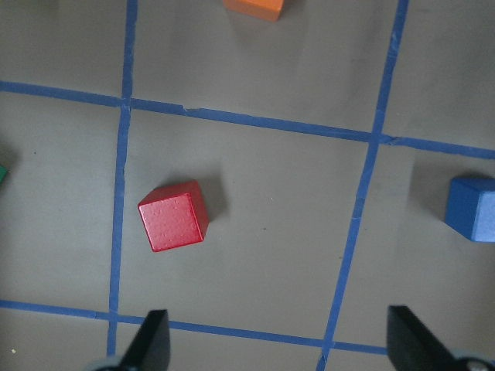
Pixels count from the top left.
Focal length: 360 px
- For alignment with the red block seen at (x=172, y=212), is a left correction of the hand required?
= yes
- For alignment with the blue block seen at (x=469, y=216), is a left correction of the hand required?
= no
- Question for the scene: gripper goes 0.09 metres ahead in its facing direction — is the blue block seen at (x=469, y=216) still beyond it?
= yes
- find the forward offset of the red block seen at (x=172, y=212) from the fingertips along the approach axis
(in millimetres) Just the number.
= 161
